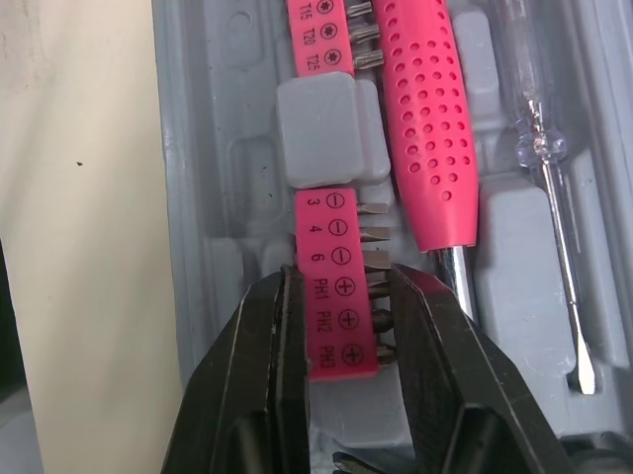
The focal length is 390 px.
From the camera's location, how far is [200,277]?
0.100 m

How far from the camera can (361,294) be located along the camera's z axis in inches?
3.67

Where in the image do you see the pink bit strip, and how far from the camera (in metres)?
(334, 268), 0.095 metres

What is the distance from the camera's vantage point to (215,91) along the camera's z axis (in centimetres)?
12.0

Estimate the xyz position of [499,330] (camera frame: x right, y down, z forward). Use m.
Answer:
(0.045, 0.022, 0.097)

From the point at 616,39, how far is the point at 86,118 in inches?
6.37

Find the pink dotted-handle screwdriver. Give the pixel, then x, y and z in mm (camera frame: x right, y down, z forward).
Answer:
(426,128), at (28, -29, 100)

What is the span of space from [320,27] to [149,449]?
137 mm

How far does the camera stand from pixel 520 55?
0.110 meters

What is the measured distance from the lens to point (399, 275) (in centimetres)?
9.1

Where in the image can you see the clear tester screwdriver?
(547, 189)

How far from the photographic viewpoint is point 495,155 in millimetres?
109

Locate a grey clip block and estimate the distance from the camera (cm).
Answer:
(320,133), 10.0 cm

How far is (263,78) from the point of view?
0.122 metres

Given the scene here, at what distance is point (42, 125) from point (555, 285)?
171 millimetres

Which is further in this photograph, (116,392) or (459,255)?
(116,392)

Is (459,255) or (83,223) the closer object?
(459,255)

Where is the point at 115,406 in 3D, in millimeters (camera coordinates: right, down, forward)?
(-65, 54, 125)

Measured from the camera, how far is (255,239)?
11.6 cm

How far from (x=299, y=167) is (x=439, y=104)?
0.040 m
